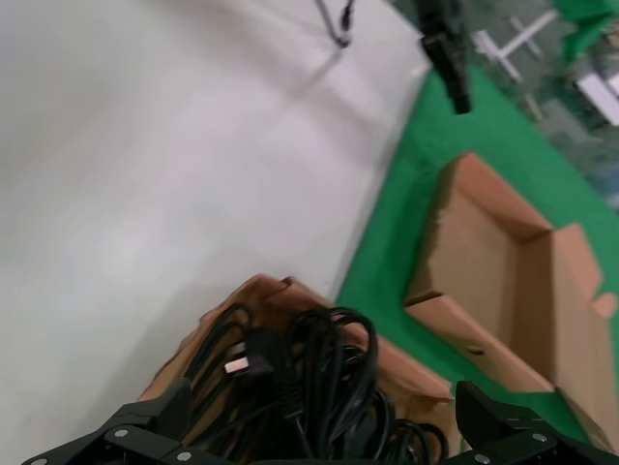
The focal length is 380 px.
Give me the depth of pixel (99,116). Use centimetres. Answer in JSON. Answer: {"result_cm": 33}
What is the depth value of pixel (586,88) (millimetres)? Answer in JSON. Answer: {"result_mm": 4162}
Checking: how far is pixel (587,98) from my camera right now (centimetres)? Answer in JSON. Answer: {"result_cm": 420}
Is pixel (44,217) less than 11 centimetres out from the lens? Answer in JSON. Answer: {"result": false}
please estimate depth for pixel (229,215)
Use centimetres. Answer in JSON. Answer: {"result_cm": 36}
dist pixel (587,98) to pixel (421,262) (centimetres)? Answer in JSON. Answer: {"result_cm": 507}
